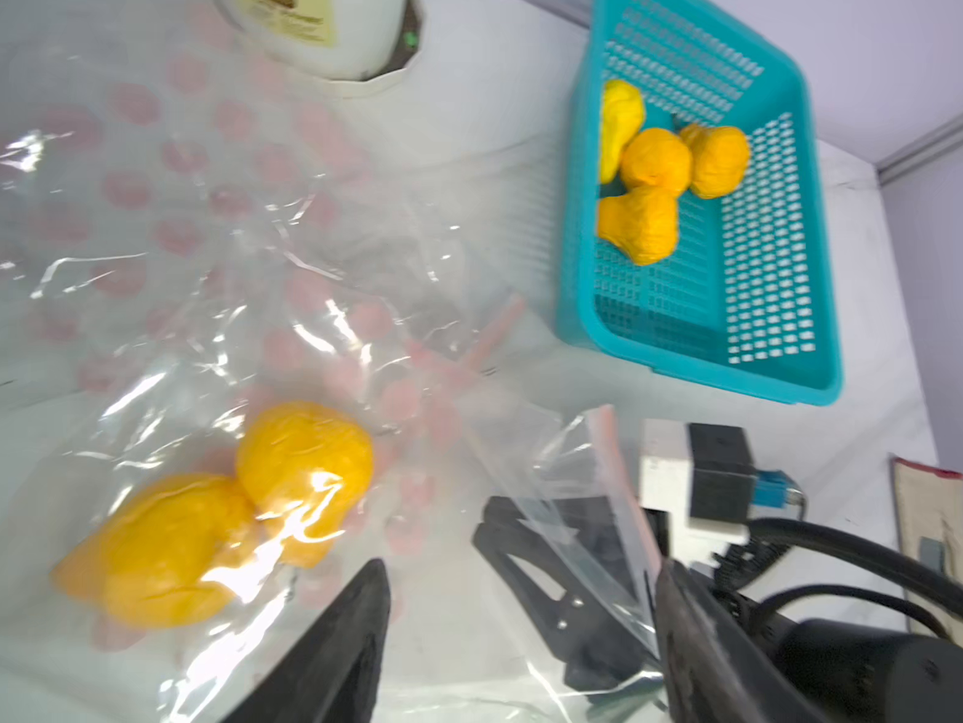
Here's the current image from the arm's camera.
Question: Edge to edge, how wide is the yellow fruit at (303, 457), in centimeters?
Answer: 6.9 centimeters wide.

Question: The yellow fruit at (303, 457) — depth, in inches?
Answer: The camera is 9.0 inches from the yellow fruit at (303, 457).

